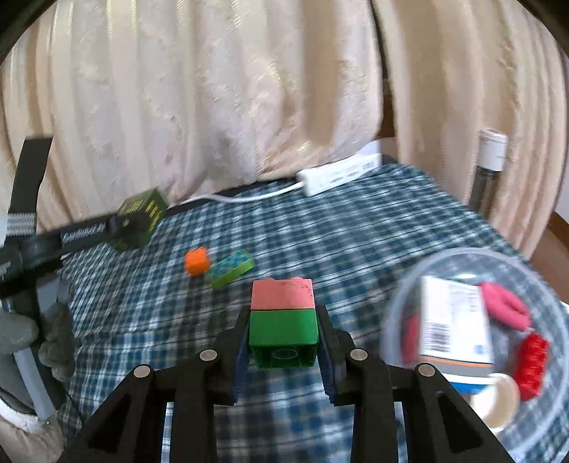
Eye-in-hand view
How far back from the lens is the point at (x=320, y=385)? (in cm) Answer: About 15.7 centimetres
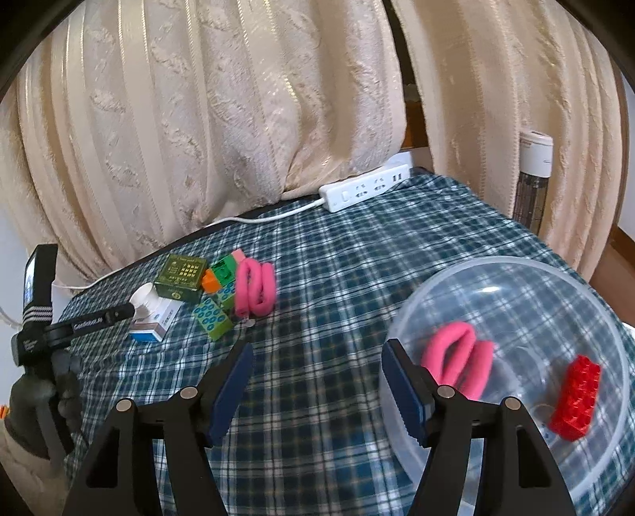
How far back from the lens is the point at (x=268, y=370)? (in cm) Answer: About 20.6 centimetres
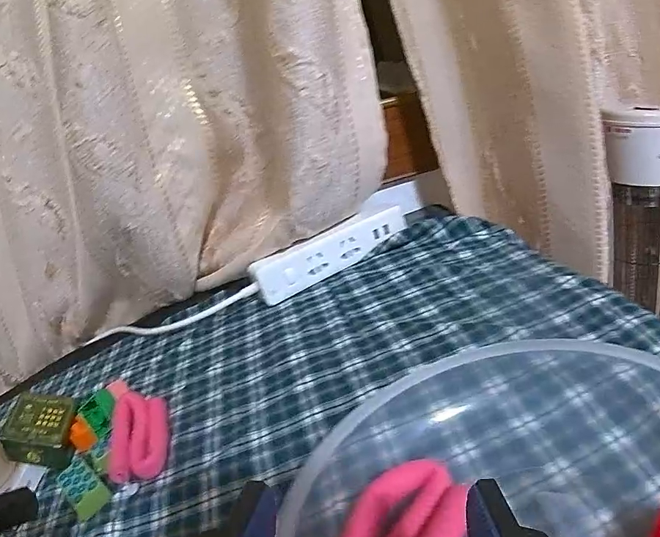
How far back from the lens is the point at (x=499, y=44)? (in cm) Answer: About 47.1 centimetres
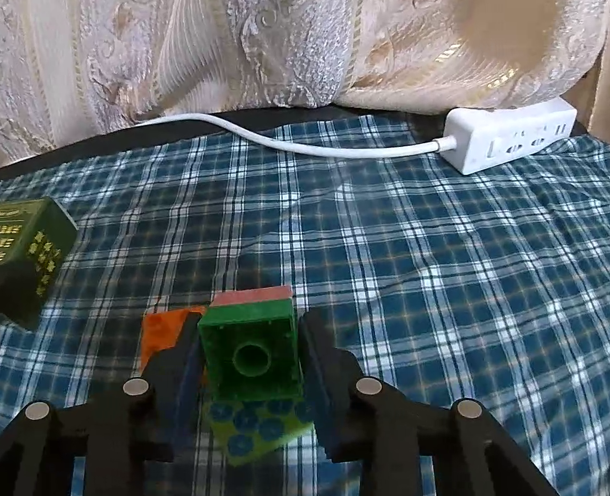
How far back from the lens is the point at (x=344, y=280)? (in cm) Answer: About 18.5 centimetres
